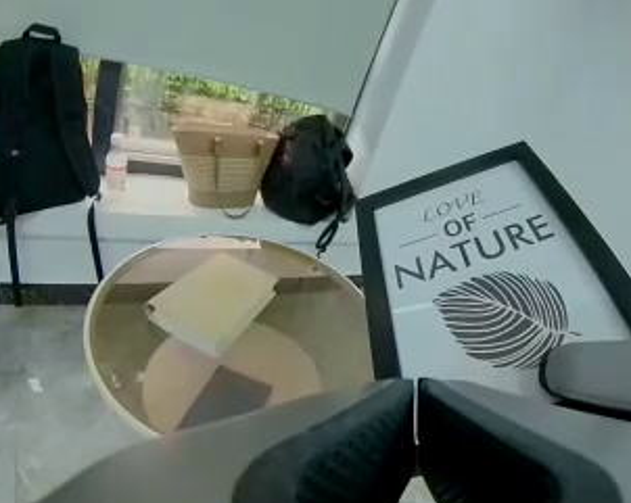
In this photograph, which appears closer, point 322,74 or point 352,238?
point 322,74

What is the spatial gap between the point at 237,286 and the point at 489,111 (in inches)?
53.86

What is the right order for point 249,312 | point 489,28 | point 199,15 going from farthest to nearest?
point 489,28, point 199,15, point 249,312

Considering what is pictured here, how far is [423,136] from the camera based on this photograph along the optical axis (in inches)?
49.08

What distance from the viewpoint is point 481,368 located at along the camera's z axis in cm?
13.5

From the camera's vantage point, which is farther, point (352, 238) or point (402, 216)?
point (352, 238)

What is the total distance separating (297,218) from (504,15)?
127.3cm

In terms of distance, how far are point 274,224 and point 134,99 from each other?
70.0 cm

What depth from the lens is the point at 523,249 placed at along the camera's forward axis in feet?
0.50

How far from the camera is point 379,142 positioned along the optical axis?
3.937 ft

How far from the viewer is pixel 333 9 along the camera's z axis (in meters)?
1.04

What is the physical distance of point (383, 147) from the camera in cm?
121.8

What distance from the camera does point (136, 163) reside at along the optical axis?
4.008 feet

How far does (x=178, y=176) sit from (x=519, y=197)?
1.36 m

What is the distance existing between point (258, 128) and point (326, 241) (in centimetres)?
51.4

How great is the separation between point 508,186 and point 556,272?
0.226 feet

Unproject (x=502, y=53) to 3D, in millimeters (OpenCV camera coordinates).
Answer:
(803, -926, 1105)

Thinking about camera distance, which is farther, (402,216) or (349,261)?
(349,261)

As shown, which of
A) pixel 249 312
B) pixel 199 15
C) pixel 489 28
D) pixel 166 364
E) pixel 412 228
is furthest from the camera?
pixel 489 28

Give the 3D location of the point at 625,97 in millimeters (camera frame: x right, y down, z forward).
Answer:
(1537, -810, 988)

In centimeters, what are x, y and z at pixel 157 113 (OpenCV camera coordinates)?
(-62.3, -50.3, 115.9)

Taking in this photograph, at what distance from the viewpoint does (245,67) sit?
3.552ft

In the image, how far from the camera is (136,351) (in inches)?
28.03
